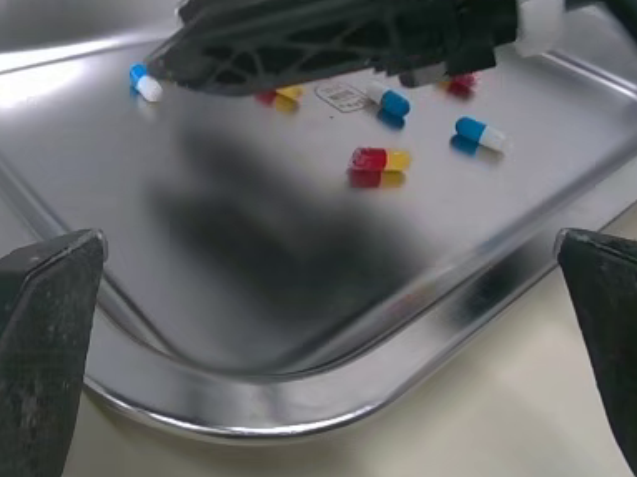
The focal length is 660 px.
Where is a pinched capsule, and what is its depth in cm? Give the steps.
Pixel: (366, 158)
Endpoints: (351, 160), (411, 160)
Apparent size = 411 − 351 = 60 px
Actual size ≈ 2.0 cm
Distance from the camera = focal length × actual size / apparent size = 660 × 2.0 / 60 = 22.0 cm
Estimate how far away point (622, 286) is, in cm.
8.3
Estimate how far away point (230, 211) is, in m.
0.19
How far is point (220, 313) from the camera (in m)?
0.16
